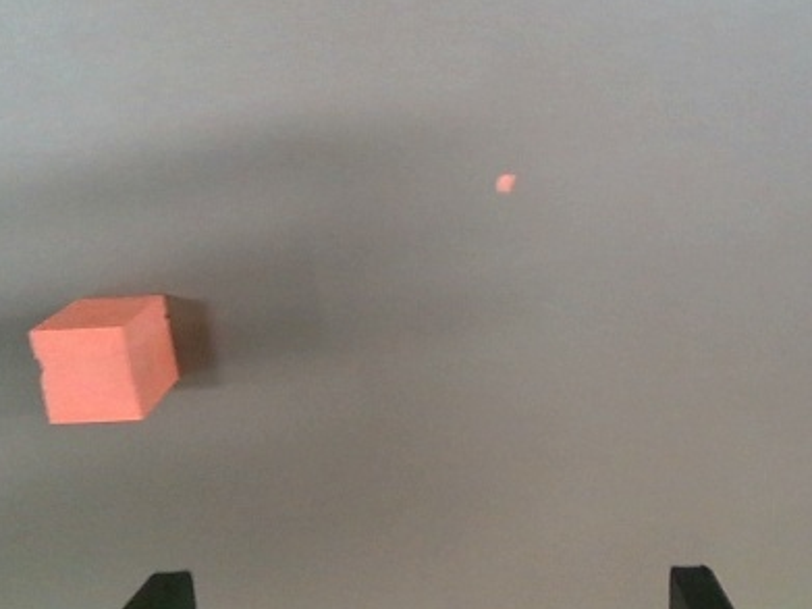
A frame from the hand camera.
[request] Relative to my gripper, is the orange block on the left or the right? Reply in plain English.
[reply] Relative to the end effector, the orange block falls on the left.
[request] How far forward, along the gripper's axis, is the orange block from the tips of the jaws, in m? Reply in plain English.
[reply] Moving straight along its axis, the tool tip reaches the level of the orange block after 0.314 meters.
